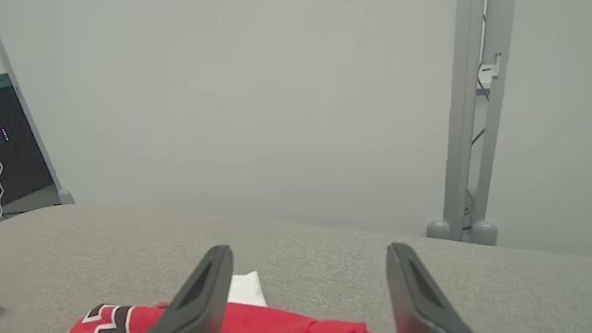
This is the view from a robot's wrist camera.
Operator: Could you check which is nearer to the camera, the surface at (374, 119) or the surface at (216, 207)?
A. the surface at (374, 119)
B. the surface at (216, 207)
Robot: A
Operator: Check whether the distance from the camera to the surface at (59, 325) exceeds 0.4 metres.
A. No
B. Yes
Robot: A
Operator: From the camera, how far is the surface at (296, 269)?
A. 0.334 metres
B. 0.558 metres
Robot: A
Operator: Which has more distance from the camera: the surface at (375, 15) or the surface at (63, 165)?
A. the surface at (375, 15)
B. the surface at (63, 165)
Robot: B
